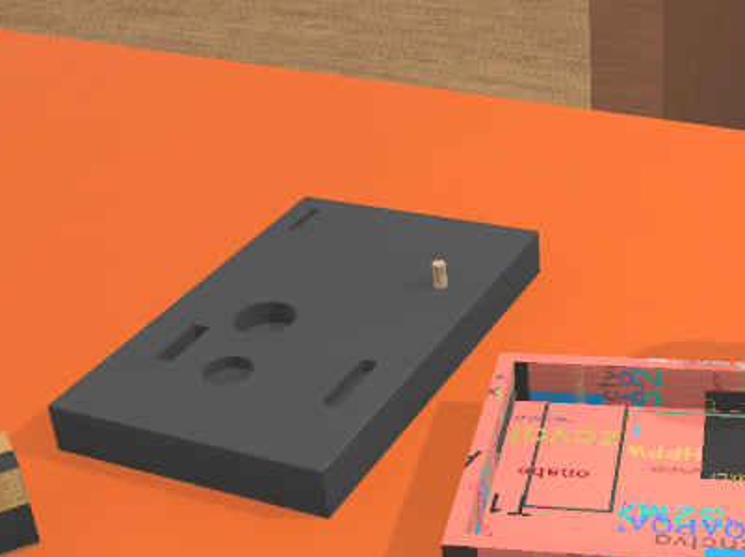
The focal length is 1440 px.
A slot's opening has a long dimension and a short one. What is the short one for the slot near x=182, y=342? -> about 0.009 metres
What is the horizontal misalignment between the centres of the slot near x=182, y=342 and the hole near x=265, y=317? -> about 0.037 metres
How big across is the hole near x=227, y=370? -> about 0.022 metres
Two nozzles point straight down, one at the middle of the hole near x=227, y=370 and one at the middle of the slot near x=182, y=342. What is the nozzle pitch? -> about 0.034 metres
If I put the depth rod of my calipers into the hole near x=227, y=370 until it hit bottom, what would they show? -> about 0.005 metres
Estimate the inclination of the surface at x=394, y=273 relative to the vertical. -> about 90°
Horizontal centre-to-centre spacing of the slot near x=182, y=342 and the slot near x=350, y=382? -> about 0.083 metres
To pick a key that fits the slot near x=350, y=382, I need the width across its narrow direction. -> about 0.008 metres
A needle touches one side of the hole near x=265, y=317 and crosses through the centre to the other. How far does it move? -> about 0.028 metres
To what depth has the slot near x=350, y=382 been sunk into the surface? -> about 0.005 metres
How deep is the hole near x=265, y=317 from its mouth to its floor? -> about 0.011 metres
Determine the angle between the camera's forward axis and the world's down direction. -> about 62°
